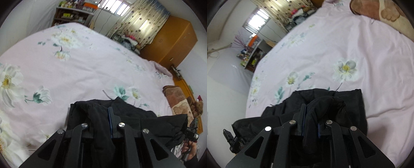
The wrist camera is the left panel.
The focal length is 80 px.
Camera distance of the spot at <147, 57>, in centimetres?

~144.9 centimetres

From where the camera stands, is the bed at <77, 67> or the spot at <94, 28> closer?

The bed at <77, 67>

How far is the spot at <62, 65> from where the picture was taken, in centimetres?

~28.0 centimetres

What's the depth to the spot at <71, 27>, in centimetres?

~53.6 centimetres

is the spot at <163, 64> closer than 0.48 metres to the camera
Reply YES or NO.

NO

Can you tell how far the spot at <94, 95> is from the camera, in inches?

~11.6 inches

